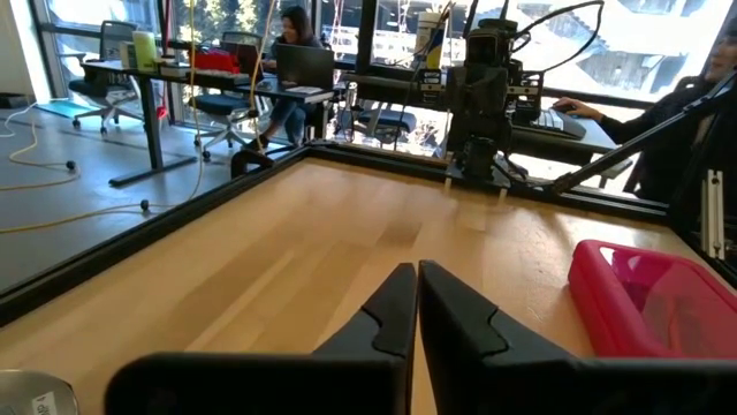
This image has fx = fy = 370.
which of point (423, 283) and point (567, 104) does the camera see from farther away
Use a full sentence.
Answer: In terms of distance to the camera, between point (423, 283) and point (567, 104) the larger belongs to point (567, 104).
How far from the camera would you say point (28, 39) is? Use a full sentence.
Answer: In this image, the depth of point (28, 39) is roughly 3.65 meters.
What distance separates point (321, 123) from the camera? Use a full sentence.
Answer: The z-distance from the camera to point (321, 123) is 2.33 meters.
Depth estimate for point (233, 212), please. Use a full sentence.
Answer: The image puts point (233, 212) at a depth of 0.54 meters.
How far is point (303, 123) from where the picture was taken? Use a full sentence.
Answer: The estimated depth of point (303, 123) from the camera is 2.53 meters.
